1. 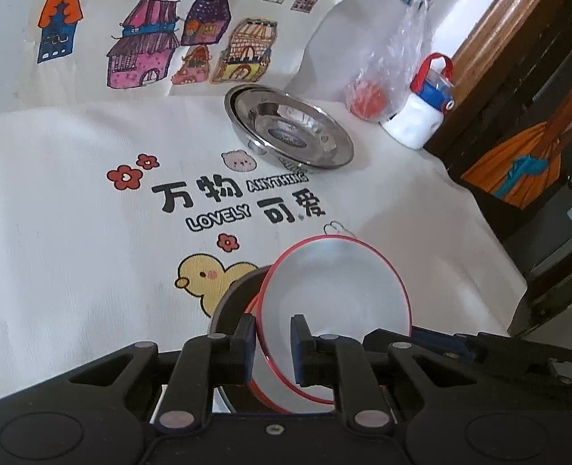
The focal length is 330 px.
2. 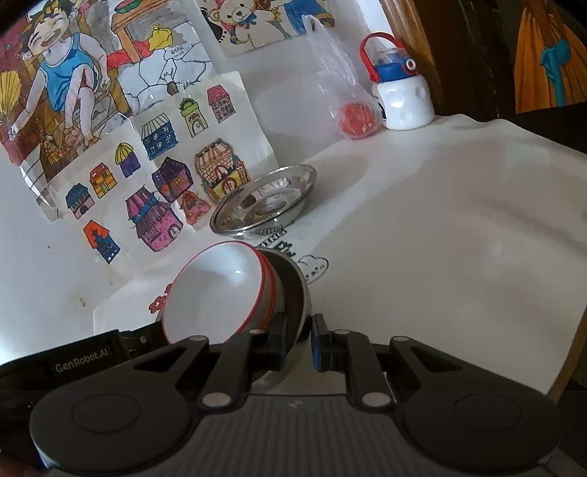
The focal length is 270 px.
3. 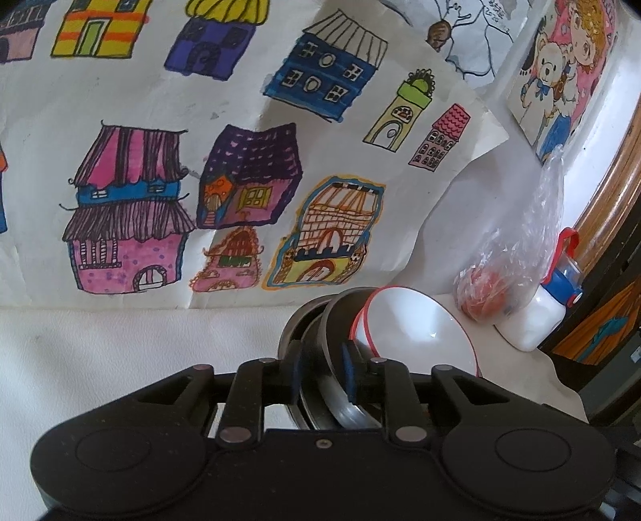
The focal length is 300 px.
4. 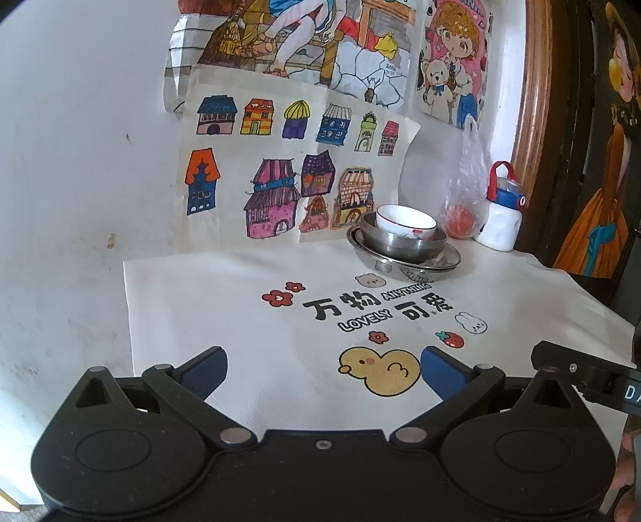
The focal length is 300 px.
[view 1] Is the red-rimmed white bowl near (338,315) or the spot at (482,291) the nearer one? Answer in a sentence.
That's the red-rimmed white bowl near (338,315).
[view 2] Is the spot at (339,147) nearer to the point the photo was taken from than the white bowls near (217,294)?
No
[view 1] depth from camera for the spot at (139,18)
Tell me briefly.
Looks like 26.6 cm.
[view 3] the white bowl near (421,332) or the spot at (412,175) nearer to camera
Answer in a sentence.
The white bowl near (421,332) is closer to the camera.
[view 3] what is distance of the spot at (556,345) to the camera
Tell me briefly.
Around 67.3 cm.
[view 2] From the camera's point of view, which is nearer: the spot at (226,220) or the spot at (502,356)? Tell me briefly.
Looks like the spot at (502,356).
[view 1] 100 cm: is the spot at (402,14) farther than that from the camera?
No
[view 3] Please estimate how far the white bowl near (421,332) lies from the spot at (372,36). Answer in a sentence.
That's roughly 18.9 cm.
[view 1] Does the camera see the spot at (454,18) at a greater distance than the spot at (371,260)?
Yes
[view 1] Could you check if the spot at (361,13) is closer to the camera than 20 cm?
No
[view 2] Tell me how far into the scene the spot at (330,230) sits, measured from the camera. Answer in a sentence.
I'd say 31.8 cm.
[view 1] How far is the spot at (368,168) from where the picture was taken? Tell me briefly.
48.3 cm or so.
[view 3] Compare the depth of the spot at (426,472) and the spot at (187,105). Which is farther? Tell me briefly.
Probably the spot at (187,105).
